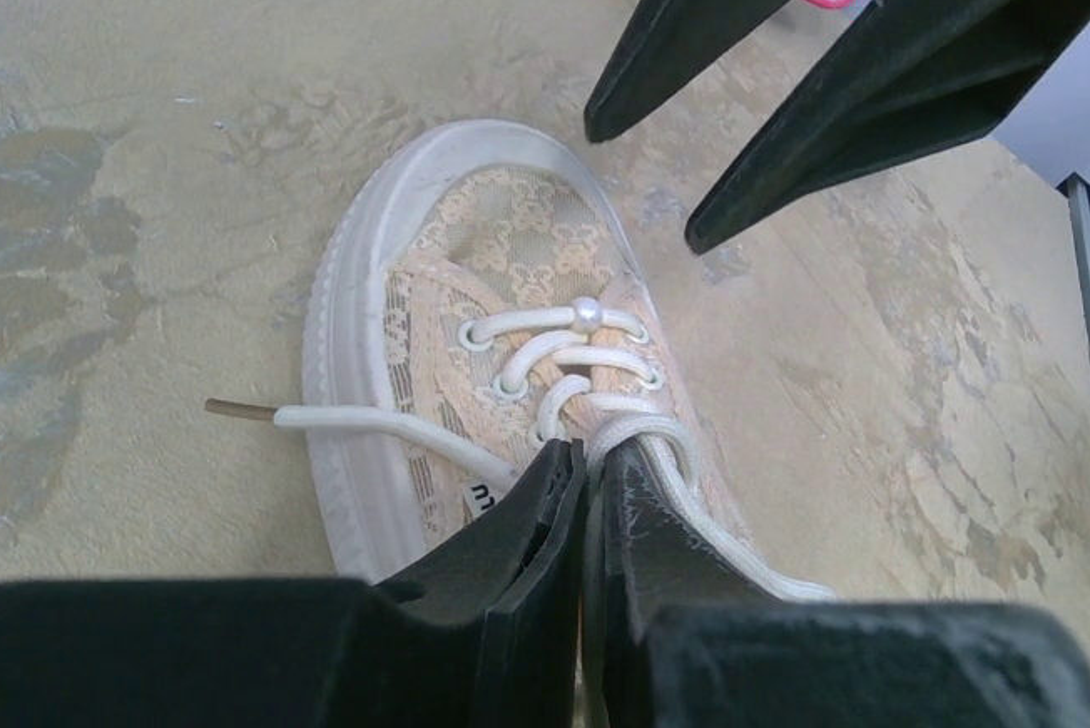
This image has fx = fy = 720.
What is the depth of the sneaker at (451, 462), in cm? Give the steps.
Actual size ≈ 10.1 cm
Edges: (327, 533), (667, 342)
Size in pixels = sqrt((667 - 327)^2 + (533 - 342)^2) = 390 px
Depth = focal length * actual size / size in pixels = 720 * 10.1 / 390 = 18.6 cm
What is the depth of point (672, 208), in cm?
32.4
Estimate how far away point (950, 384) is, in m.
0.36
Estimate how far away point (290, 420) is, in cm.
16.1
